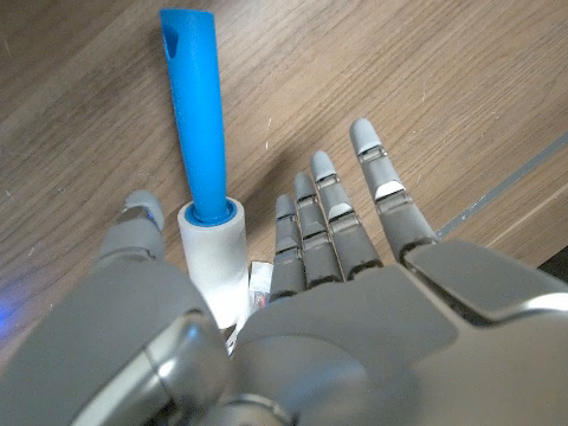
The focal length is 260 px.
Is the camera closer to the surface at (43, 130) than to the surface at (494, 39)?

yes

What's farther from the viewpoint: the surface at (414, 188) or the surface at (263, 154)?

That's the surface at (414, 188).

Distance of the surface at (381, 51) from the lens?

The camera is 0.212 meters from the surface at (381, 51).

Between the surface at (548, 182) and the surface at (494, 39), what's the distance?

My estimate is 0.241 meters.

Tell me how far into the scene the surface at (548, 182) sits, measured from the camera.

Around 0.363 meters.

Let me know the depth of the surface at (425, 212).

The surface at (425, 212) sits about 0.318 meters away.

